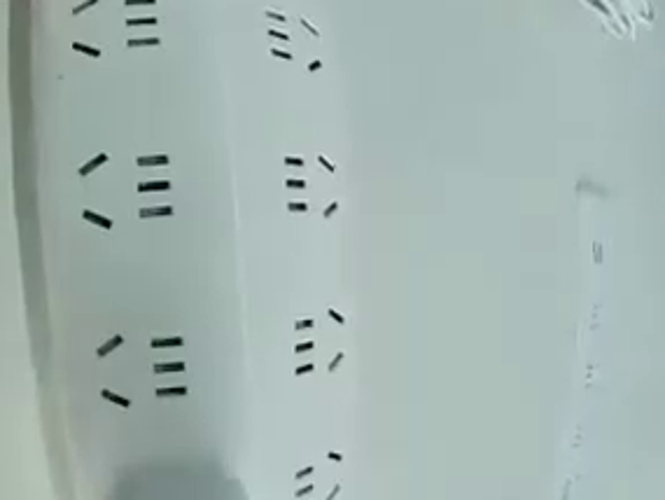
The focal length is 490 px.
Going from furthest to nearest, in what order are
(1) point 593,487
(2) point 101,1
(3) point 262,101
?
(1) point 593,487
(3) point 262,101
(2) point 101,1

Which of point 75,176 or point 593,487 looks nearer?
point 75,176

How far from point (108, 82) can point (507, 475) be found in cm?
27.3

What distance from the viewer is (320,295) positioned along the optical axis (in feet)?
0.52

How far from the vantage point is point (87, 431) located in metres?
0.11

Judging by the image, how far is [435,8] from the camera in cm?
22.0

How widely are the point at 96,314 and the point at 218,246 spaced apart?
0.04 metres

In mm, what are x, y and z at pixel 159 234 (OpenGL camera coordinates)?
(-42, 4, -117)

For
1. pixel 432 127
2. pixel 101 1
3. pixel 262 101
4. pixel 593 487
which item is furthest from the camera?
pixel 593 487

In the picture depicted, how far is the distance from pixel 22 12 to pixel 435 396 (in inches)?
8.51

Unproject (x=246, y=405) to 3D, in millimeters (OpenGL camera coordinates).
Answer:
(-23, -42, -127)

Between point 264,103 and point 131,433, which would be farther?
point 264,103

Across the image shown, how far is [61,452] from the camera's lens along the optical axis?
0.12m

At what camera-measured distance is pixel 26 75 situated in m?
0.12

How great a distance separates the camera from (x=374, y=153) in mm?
193

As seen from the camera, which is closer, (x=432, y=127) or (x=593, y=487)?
(x=432, y=127)

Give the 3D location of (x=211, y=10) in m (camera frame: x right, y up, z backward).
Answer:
(-0.028, 0.067, -0.123)

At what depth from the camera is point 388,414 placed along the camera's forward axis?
0.20m

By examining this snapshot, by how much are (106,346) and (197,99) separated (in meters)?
0.07

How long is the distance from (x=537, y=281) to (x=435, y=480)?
12.1 cm

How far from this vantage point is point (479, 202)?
0.23 metres

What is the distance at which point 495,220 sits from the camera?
0.777ft
